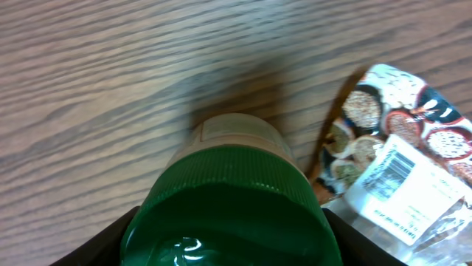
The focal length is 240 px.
Which ways, and how much each, should the gripper shift so its fingertips land on the green-lidded jar in millimeters? Number only. Positive means right and up and forward.
-1, 25, -23
